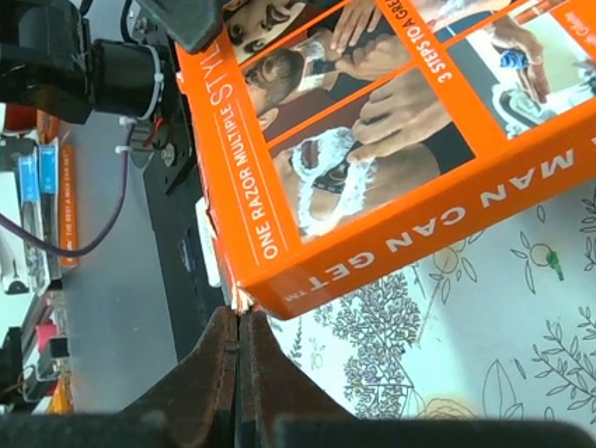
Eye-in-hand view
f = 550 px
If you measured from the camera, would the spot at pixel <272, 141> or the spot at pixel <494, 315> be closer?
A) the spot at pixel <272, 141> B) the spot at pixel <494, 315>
A)
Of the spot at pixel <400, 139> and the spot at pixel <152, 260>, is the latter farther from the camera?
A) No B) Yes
B)
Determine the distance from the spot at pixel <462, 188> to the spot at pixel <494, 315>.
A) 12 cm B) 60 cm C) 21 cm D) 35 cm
A)
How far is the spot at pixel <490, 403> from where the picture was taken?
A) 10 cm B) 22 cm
B)
